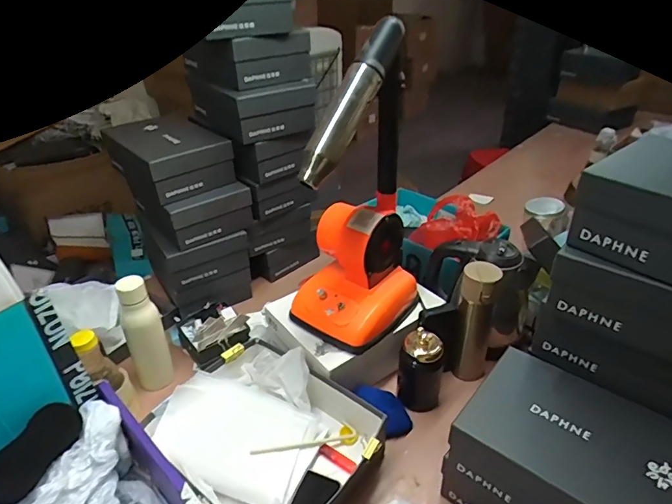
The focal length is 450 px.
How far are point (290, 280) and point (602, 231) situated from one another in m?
0.789

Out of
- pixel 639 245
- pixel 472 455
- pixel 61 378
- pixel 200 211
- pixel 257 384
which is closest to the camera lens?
pixel 639 245

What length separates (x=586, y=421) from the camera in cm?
56.1

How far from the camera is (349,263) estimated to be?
815 mm

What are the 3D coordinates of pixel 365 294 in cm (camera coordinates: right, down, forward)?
(5.3, 7.7, 81.3)

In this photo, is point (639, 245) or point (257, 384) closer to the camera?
point (639, 245)

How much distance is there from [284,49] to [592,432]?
0.841 metres

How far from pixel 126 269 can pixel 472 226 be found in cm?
182.9

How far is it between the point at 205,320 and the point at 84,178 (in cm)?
199.2

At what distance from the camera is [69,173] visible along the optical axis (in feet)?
8.006

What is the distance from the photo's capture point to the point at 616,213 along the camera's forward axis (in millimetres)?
510

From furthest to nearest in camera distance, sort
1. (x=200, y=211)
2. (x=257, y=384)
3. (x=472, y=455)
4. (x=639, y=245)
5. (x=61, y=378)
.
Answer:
(x=200, y=211)
(x=257, y=384)
(x=61, y=378)
(x=472, y=455)
(x=639, y=245)

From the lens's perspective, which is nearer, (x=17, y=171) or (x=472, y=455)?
(x=472, y=455)

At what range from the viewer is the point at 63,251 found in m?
2.305

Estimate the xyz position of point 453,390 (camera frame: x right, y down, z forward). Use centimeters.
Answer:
(22.5, 26.4, 86.1)

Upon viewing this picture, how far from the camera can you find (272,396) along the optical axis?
0.773m

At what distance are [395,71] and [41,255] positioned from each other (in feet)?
7.713

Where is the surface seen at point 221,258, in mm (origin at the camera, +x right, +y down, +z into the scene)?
(-257, 14, 1005)

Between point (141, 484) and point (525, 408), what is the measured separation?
557 millimetres

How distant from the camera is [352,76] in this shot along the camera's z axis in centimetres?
63.5

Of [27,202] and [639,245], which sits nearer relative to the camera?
[639,245]

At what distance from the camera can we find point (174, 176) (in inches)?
35.46

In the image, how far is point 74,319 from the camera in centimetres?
85.3
